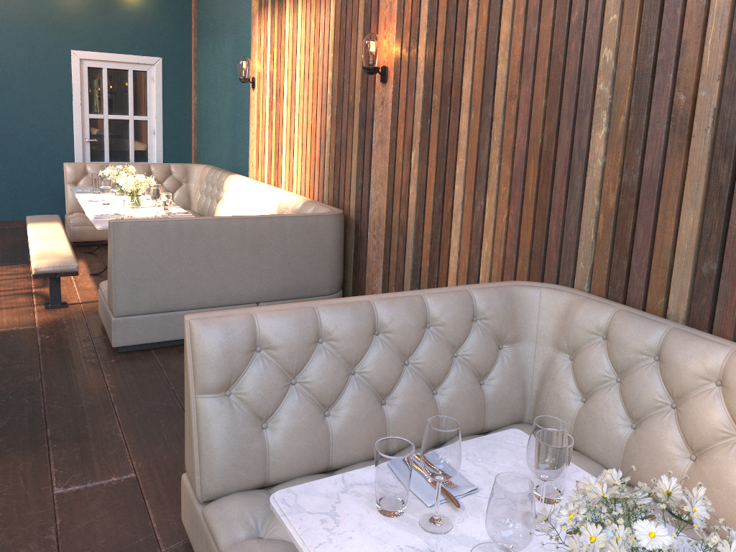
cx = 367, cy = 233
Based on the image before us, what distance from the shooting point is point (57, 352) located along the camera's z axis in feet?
13.2

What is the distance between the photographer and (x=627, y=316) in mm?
2475

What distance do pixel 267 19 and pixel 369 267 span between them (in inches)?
119

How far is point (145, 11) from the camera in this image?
8559 mm

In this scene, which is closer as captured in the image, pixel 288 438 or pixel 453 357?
pixel 288 438

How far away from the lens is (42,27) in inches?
316

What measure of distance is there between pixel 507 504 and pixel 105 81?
8643 millimetres

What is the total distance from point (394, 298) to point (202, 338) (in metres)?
0.78

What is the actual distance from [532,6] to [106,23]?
697 cm

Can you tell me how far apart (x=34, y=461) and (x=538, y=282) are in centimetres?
245

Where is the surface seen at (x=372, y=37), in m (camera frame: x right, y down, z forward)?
(0.03, -1.30, 4.21)

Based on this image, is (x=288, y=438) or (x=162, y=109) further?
(x=162, y=109)

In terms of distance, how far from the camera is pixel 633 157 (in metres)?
2.61

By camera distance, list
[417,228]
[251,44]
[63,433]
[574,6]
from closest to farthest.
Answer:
1. [574,6]
2. [63,433]
3. [417,228]
4. [251,44]

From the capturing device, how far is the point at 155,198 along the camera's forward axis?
5.04 metres

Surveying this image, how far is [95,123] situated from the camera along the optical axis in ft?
28.1

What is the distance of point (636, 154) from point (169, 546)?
234 centimetres

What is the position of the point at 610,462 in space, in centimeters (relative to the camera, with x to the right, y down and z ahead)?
(91, 86, 238)

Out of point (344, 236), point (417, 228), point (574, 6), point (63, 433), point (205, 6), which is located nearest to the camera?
point (574, 6)

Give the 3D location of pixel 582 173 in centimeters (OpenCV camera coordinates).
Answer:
(96, -27, 285)

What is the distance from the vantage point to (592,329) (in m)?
2.57

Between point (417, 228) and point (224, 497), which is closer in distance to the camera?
point (224, 497)

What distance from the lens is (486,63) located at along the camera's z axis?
134 inches
